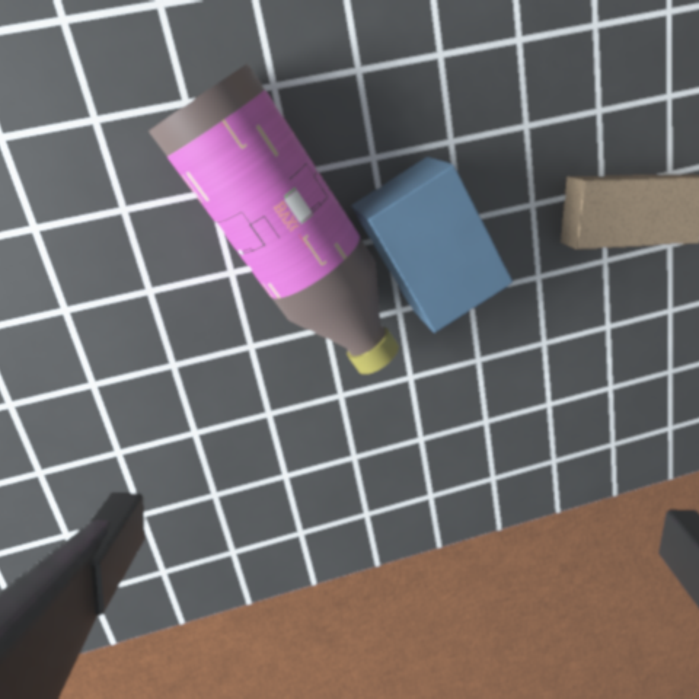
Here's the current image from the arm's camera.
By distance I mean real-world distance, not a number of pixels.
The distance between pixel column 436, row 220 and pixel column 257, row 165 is 10.4cm.
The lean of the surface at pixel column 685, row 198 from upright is 90 deg.
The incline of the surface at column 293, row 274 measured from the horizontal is 22 deg.
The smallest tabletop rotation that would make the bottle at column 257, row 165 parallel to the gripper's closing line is 55 deg.
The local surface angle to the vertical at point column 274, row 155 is 59 deg.
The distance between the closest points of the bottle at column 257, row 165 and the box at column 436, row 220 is 0.7cm.
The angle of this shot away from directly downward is 23 deg.
